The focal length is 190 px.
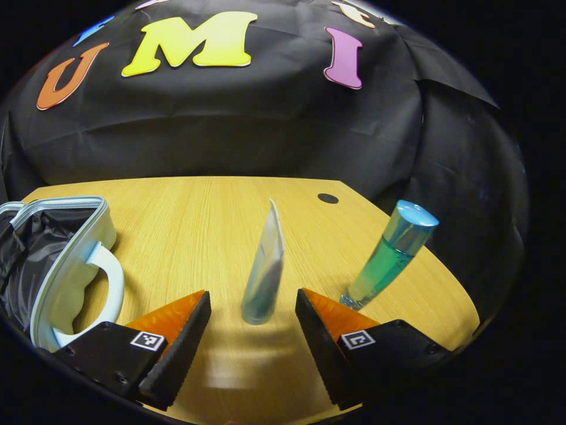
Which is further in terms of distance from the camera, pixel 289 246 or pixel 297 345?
pixel 289 246

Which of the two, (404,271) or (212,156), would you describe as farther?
(212,156)

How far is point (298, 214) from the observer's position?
34.7cm

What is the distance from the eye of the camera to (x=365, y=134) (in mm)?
506

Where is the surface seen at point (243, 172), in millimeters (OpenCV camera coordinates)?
(-103, -123, 481)

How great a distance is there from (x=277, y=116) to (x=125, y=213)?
42.3cm

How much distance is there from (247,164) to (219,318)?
1.375 ft

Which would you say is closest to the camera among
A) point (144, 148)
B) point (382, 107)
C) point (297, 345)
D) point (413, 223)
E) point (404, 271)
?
point (413, 223)

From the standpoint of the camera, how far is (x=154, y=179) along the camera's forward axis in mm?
394

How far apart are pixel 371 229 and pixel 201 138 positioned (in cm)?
44.5

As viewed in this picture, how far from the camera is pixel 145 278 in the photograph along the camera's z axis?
0.156 metres

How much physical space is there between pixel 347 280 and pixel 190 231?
23.2cm

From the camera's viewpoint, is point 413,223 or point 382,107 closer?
point 413,223

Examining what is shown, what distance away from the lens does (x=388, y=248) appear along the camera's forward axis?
0.128m

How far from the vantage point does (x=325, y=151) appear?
0.511 metres

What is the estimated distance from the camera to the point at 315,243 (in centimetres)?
27.8

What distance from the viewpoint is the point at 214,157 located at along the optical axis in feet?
1.412

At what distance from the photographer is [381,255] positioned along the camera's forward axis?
136 millimetres

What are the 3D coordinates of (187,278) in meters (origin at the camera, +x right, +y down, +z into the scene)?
(-0.104, 0.083, 0.175)

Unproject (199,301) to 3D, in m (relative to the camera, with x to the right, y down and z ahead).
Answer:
(-0.057, 0.072, 0.109)

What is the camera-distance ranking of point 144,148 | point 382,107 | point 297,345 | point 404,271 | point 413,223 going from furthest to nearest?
point 382,107
point 144,148
point 404,271
point 297,345
point 413,223

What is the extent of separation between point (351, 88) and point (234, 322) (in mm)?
647

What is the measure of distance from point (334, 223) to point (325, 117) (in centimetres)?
33.7
